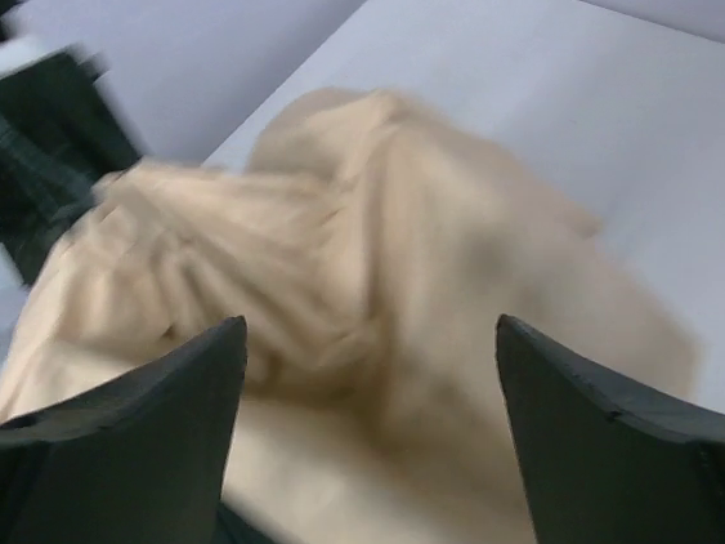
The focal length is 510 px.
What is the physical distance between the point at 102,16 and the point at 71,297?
22.90 inches

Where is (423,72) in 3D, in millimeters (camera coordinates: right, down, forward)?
(89, -293, 728)

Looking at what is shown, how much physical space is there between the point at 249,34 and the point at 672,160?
2.018ft

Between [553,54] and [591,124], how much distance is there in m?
0.13

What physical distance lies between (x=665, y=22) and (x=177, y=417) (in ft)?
2.38

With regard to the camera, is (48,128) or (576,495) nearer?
(576,495)

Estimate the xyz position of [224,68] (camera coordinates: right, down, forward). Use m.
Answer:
(-0.213, -0.314, 0.773)

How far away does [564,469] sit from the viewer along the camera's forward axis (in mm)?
94

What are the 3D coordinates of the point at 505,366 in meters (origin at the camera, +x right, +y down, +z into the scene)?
(0.039, 0.025, 0.136)

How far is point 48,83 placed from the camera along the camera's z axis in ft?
0.92

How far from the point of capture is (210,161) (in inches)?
32.29

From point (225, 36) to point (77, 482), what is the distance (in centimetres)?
79.8

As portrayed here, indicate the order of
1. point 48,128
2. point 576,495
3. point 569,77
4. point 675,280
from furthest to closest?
point 569,77 → point 675,280 → point 48,128 → point 576,495

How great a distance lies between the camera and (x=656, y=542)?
0.220 ft

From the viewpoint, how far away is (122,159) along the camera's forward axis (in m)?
0.29

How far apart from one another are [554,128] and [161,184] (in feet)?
1.64

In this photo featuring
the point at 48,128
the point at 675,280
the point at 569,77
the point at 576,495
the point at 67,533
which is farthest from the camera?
the point at 569,77

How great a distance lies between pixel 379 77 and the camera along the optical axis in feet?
2.48

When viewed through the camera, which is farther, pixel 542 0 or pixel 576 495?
pixel 542 0

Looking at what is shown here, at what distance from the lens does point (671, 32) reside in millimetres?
607

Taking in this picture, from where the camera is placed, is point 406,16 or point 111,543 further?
point 406,16

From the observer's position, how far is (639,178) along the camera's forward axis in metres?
0.55

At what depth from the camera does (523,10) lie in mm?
708
